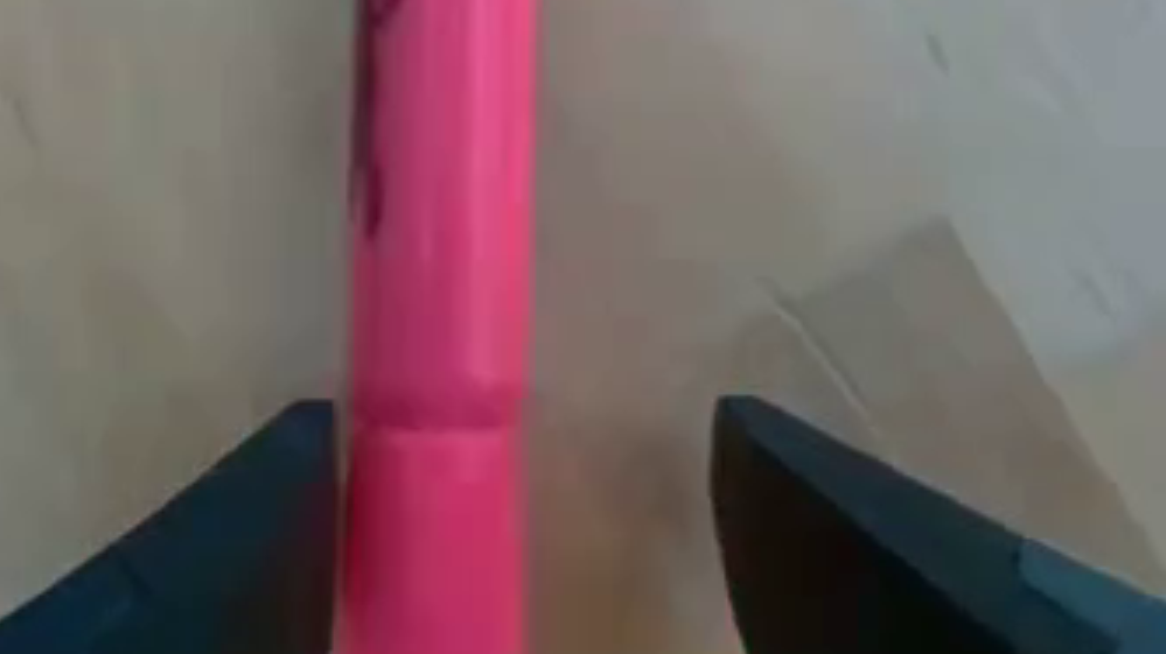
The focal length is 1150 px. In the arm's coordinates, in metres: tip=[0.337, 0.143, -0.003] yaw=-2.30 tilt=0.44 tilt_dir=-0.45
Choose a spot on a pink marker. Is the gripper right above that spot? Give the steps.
Pink marker: at (446, 169)
Going straight down, the gripper lands at: (550, 446)
Gap right in the picture ≈ -0.009 m
Gap up in the picture ≈ 0.027 m
Picture right, in the arm's axes = (cos(yaw), sin(yaw)) = (cos(-2.30), sin(-2.30)) = (-0.666, -0.746)
Picture up, in the arm's axes = (-sin(yaw), cos(yaw)) = (0.746, -0.666)
Move = gap right · picture right + gap up · picture up = -0.009 · (-0.666, -0.746) + 0.027 · (0.746, -0.666) = (0.026, -0.011) m
Target = tip + move = (0.337, 0.143) + (0.026, -0.011) = (0.363, 0.132) m
Distance to move = √(0.026² + (-0.011)²) = 0.028 m
Lined up (within 0.02 m)? 0.028 ≥ 0.02, so no
